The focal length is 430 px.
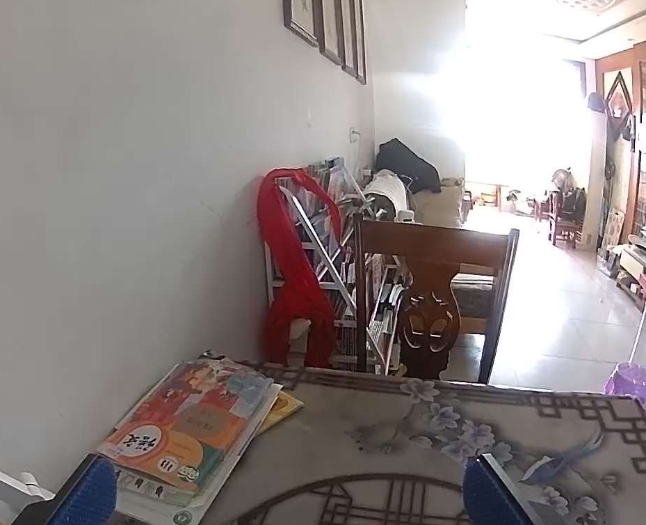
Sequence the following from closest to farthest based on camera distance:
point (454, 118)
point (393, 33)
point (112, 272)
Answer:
1. point (112, 272)
2. point (393, 33)
3. point (454, 118)

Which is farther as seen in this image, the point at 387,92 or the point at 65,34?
the point at 387,92

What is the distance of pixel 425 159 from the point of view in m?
3.58

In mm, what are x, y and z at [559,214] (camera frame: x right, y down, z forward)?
(2753, -662, 4462)

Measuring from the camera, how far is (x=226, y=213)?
3.191 ft

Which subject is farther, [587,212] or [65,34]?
[587,212]

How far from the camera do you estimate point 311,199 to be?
4.458ft

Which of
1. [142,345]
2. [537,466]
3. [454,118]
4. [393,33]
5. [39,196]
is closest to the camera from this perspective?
[39,196]

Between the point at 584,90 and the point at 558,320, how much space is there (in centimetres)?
337.0

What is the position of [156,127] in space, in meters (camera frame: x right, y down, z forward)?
(-0.282, -0.247, 0.686)

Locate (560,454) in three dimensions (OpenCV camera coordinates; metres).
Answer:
(0.363, 0.266, 0.522)

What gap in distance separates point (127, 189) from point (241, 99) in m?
0.51

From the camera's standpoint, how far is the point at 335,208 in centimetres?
134.4

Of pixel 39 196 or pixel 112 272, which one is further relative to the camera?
pixel 112 272

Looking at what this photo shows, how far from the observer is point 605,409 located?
2.010 ft

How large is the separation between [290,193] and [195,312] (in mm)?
446

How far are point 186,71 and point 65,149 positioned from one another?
368 millimetres

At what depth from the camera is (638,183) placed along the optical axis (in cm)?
340.6

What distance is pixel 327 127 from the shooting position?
1.93 m

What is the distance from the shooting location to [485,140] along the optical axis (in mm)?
4693

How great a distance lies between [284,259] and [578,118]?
4.79 metres

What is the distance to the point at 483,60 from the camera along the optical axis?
14.571ft

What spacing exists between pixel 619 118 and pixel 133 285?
16.674ft
